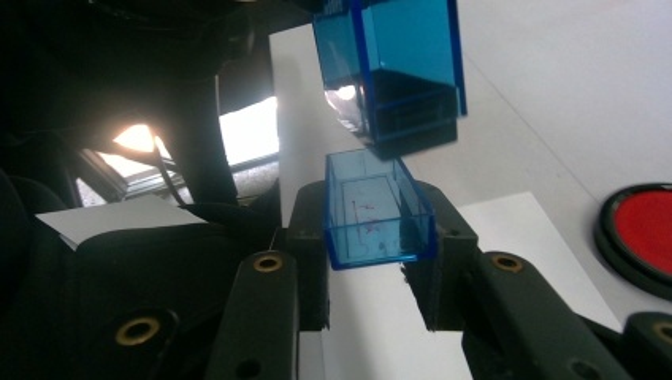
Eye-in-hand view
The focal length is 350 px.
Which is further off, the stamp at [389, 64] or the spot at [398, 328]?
the spot at [398, 328]
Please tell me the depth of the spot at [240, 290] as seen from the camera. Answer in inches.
~2.5 in
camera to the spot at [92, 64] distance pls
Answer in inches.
~11.3 in
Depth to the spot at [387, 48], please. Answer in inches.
~2.9 in
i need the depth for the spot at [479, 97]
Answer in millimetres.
~292 mm
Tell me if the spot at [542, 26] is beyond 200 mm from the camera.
yes
